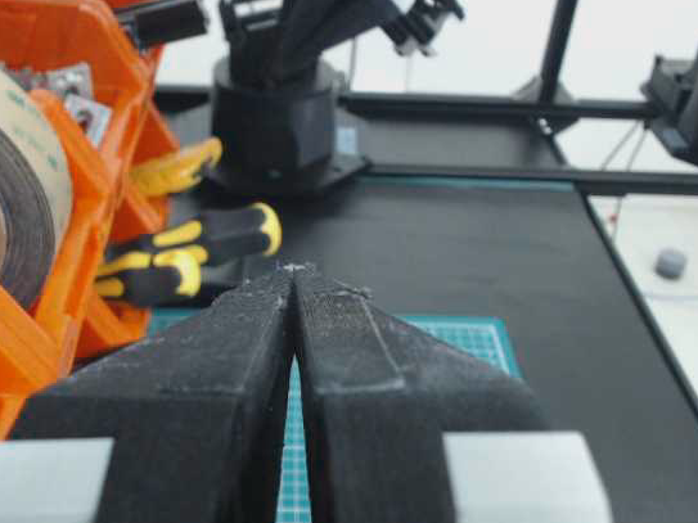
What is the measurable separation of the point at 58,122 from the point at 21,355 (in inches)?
4.03

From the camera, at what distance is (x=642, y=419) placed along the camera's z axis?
1.954 ft

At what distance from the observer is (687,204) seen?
7.653ft

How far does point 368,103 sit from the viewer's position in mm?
942

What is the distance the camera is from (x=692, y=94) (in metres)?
0.92

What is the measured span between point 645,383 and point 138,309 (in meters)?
0.40

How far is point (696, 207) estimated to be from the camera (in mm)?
2325

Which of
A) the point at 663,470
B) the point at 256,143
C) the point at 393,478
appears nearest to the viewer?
the point at 393,478

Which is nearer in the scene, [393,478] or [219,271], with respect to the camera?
[393,478]

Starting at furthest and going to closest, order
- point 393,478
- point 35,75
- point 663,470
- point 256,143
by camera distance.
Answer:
point 256,143
point 663,470
point 35,75
point 393,478

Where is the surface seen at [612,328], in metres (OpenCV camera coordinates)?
(0.213, 0.054, 0.674)

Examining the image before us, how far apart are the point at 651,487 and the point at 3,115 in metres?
0.47

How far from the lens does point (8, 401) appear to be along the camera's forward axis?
0.747 feet

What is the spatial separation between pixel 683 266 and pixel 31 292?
1971 millimetres

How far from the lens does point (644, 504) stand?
1.754 feet

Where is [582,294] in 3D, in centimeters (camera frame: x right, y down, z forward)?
(19.9, 2.8, 70.6)

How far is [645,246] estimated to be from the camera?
2145mm

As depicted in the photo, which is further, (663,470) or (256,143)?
(256,143)

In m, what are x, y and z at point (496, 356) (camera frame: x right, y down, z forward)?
(0.112, 0.072, 0.630)

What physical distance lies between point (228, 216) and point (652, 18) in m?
1.69

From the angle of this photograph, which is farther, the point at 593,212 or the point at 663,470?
the point at 593,212

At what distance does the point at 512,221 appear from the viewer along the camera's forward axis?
78.5 cm

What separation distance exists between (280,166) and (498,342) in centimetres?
26.9
